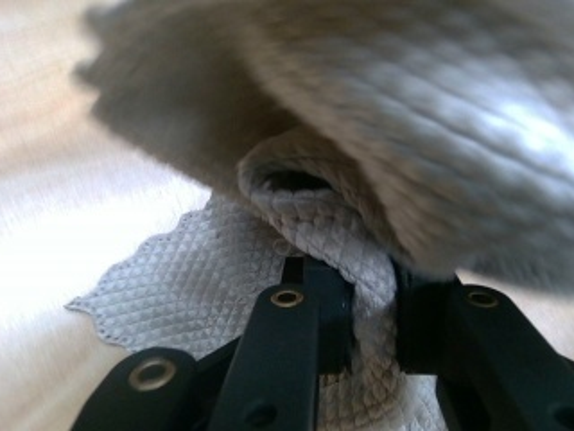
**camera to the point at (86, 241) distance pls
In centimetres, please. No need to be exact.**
12 centimetres

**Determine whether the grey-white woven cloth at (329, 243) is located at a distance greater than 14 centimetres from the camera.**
no

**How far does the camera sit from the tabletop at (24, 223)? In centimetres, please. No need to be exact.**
12 centimetres

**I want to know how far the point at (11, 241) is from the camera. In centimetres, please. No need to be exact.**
12 centimetres

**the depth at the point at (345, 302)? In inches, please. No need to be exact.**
3 inches

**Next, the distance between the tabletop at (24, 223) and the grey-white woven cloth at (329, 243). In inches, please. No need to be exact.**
4 inches

